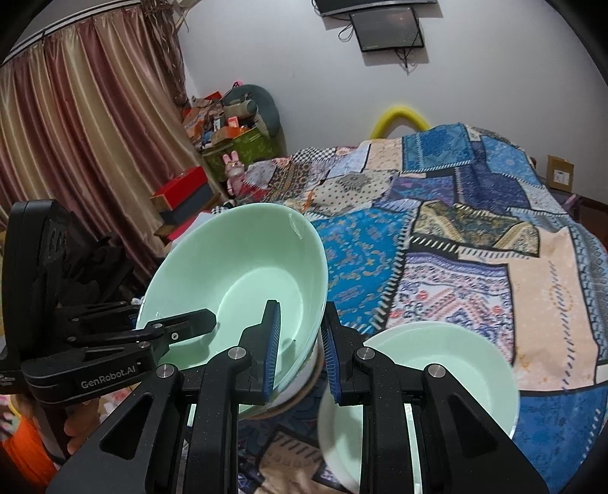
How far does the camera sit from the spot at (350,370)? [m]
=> ~0.073 metres
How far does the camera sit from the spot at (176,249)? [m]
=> ~0.171 metres
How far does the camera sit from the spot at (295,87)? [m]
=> ~1.392 metres
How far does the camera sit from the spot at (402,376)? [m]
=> ~0.069 metres
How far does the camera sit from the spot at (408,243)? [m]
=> ~0.335 metres
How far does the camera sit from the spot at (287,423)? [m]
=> ~0.206 metres
